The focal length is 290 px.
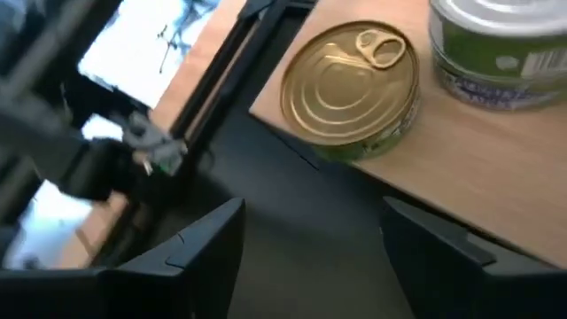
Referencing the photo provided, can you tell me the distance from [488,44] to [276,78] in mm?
155

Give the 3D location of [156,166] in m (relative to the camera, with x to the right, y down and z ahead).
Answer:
(-0.209, 0.009, 0.454)

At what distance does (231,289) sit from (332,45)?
0.16 meters

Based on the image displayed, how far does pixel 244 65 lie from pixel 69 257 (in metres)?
0.48

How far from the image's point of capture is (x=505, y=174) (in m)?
0.15

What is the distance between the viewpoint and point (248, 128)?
44.1 centimetres

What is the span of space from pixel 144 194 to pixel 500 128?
1.401 ft

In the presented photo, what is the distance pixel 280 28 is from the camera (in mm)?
485

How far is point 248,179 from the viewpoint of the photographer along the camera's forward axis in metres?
0.41

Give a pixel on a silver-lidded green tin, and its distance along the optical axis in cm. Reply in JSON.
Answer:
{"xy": [500, 53], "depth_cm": 11.8}

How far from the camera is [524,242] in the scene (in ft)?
0.44

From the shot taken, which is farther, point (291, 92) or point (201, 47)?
point (201, 47)

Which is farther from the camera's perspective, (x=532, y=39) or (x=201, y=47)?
(x=201, y=47)

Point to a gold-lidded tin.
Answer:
(349, 84)

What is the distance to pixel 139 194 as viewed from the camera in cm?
41.7

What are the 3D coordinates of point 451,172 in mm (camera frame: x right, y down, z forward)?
(90, 7, 158)

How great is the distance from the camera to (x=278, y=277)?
33.8 centimetres

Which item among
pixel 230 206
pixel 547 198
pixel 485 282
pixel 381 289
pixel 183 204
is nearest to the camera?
pixel 485 282

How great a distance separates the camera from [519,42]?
11.0 centimetres
